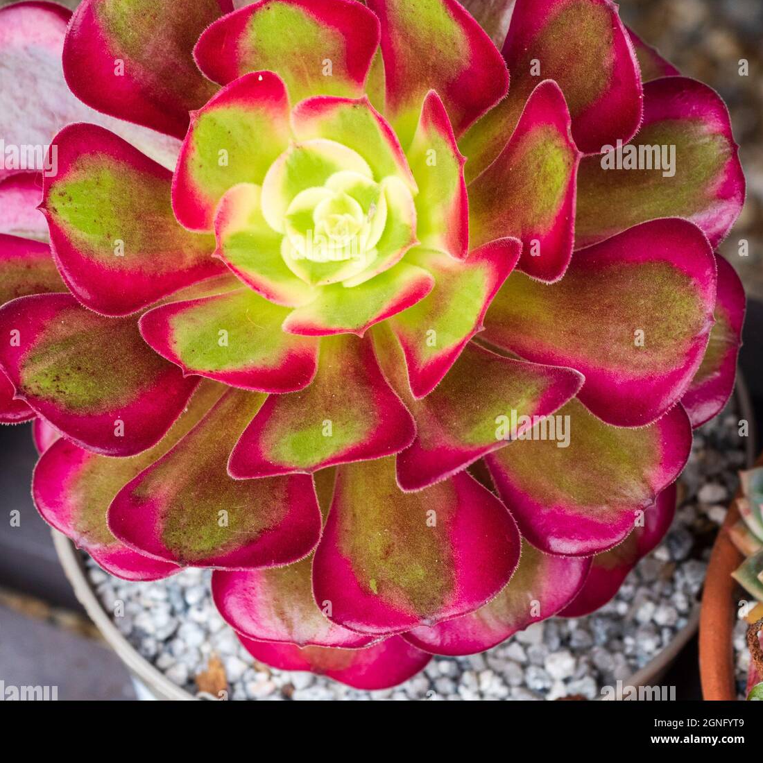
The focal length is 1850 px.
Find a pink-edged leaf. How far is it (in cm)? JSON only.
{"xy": [23, 97], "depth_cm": 35.7}
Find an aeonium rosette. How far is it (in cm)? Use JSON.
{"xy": [341, 256], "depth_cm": 33.4}
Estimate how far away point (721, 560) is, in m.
0.376
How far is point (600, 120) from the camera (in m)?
0.319
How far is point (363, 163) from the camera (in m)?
0.338
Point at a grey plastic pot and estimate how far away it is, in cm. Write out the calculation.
Pixel: (171, 691)
Edges: (99, 629), (750, 460)
Size in pixels = √((750 − 99)² + (629 − 460)²) = 673 px
Actual size ≈ 13.9 cm
Depth = focal length × actual size ÷ size in pixels = 1850 × 13.9 ÷ 673 = 38.2 cm
